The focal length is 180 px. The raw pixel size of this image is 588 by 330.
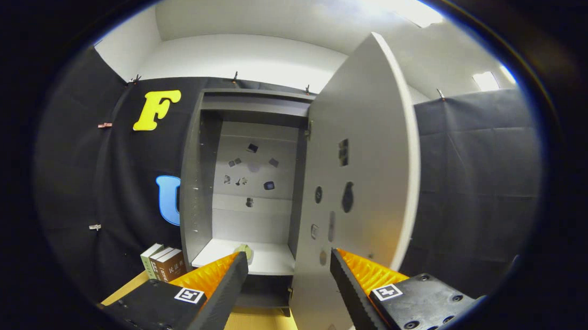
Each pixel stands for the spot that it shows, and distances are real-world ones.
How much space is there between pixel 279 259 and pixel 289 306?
221 mm

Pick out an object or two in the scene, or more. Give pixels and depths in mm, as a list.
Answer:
- grey cabinet [199, 194]: 518 mm

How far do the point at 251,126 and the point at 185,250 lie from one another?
614 millimetres

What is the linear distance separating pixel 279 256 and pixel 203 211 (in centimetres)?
33.3

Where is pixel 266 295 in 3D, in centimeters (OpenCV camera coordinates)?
(-10.3, 56.5, 48.3)

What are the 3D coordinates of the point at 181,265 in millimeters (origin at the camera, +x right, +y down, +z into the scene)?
(-462, 459, 492)

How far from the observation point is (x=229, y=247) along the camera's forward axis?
566mm

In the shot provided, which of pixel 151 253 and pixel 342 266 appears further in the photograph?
pixel 151 253

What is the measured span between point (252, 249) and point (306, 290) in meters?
0.324

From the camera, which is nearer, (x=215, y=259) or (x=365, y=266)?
(x=365, y=266)

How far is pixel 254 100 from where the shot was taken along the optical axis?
0.496m

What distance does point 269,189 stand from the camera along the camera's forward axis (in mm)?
719

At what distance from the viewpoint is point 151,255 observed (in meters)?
0.397

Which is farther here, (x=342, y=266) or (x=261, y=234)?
(x=261, y=234)

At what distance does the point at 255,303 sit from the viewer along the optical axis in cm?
41.6

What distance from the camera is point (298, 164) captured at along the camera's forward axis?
0.711 meters

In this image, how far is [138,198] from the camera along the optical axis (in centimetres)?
64.3

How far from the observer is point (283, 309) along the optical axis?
42.3 cm
